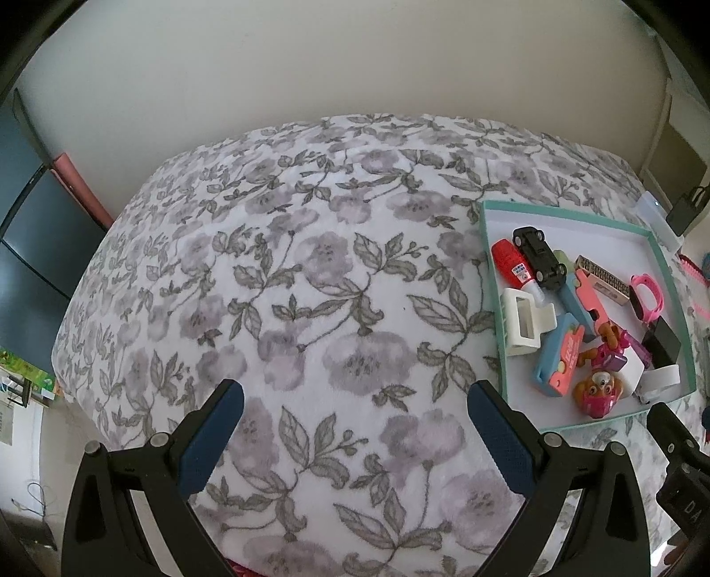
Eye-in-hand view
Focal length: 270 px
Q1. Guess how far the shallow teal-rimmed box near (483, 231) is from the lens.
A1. 255 mm

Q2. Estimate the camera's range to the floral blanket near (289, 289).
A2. 285 mm

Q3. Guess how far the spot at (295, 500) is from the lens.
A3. 183 mm

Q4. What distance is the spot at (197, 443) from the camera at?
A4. 66 mm

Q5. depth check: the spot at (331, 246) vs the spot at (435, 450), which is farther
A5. the spot at (331, 246)

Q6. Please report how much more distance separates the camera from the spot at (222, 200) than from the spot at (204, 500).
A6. 214 mm

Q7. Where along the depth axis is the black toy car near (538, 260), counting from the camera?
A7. 218 mm

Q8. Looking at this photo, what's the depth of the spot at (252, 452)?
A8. 209 mm

